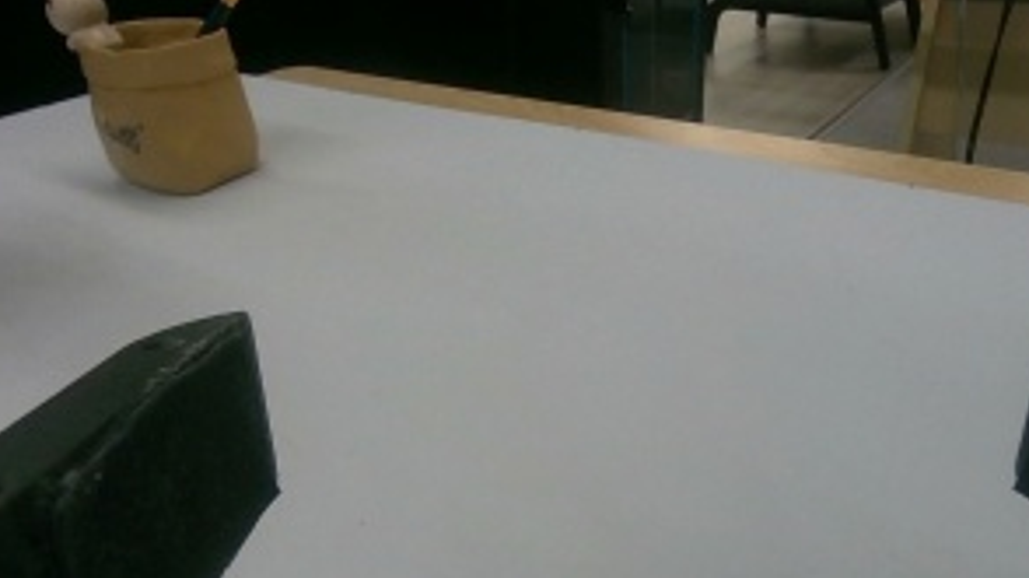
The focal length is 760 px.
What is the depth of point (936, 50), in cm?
139.9
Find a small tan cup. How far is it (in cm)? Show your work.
Position in the image: (173, 113)
Opposite edges: (100, 125), (238, 86)
Span in the image = sqrt((238 - 100)^2 + (125 - 86)^2) = 143 px
Physical span ≈ 7.4 cm
Depth = focal length * physical span / span in the image = 760 * 7.4 / 143 = 39.3 cm
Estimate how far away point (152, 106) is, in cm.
38.7
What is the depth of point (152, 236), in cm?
37.4
